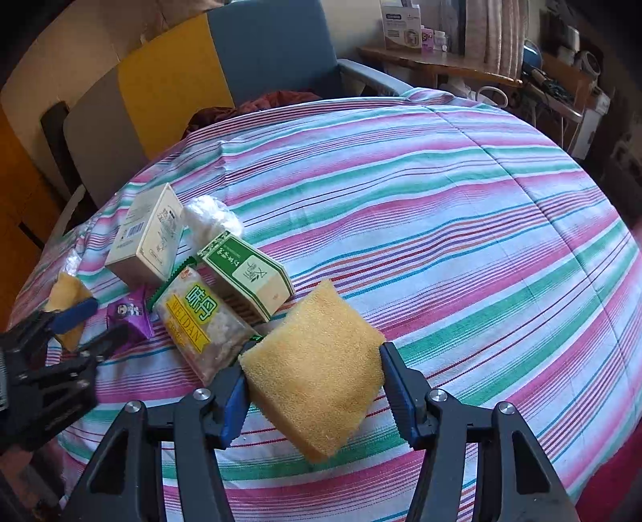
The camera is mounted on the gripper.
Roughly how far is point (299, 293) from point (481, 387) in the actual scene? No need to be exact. Roughly 14 centimeters
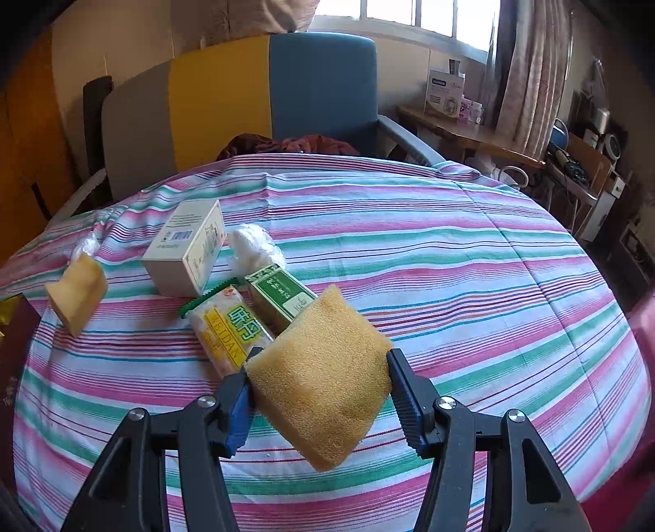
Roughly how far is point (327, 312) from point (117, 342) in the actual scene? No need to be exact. Roughly 21 centimeters
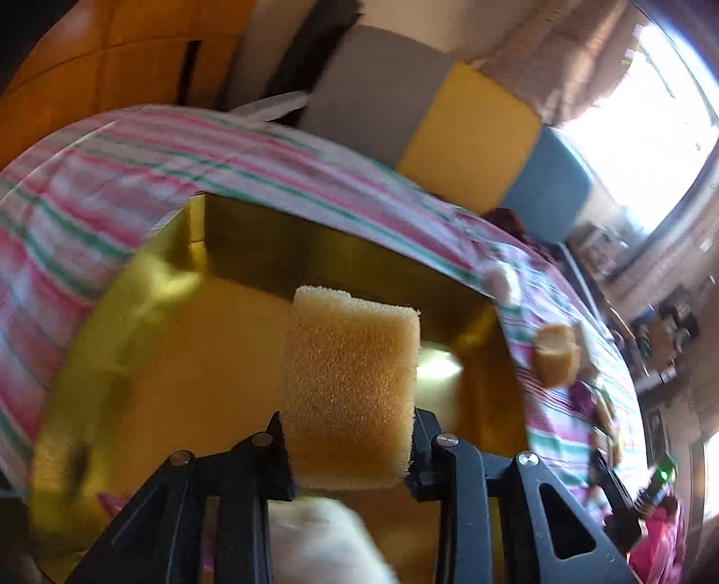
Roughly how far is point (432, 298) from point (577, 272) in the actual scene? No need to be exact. Roughly 100 centimeters
